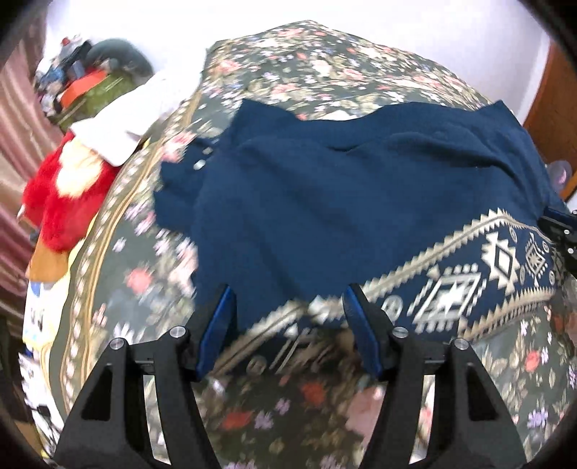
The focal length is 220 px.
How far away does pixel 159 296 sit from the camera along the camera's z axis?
0.14 meters

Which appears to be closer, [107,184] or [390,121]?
[390,121]

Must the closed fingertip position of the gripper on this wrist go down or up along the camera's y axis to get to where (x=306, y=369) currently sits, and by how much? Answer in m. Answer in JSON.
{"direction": "down", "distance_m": 0.055}

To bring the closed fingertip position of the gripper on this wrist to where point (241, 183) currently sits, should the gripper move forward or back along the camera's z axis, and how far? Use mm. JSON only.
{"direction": "forward", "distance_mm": 24}

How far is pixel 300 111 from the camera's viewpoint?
0.24 metres

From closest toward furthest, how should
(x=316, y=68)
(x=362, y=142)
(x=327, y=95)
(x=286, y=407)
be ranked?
(x=286, y=407) < (x=362, y=142) < (x=327, y=95) < (x=316, y=68)

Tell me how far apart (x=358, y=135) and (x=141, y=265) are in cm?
21.3

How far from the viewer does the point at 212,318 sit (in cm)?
8.3

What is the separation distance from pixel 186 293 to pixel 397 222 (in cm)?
15.4

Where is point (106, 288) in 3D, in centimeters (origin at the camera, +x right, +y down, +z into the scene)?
(-14.0, 4.3, 12.4)

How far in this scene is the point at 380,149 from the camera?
16.0cm

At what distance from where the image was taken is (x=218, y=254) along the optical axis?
0.13 meters

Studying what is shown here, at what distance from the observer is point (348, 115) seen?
218mm

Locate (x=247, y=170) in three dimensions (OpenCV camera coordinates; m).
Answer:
(-0.031, -0.047, 0.161)

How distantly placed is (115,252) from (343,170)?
0.20 metres

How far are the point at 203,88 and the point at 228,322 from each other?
0.39m

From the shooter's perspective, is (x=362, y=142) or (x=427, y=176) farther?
(x=362, y=142)

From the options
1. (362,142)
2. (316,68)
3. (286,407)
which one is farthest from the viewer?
(316,68)

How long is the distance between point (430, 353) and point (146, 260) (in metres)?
0.19

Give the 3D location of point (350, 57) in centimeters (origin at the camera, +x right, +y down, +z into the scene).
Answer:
(14.4, -40.6, 38.1)

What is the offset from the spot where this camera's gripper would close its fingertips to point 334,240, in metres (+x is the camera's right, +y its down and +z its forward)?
(0.028, -0.030, 0.001)

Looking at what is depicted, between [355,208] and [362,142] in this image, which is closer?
[355,208]

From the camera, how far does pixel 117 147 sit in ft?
0.88

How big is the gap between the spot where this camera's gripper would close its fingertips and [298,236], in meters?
0.03

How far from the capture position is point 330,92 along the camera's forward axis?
0.883 ft

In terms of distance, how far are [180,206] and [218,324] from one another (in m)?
0.11

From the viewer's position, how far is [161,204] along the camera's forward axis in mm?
165
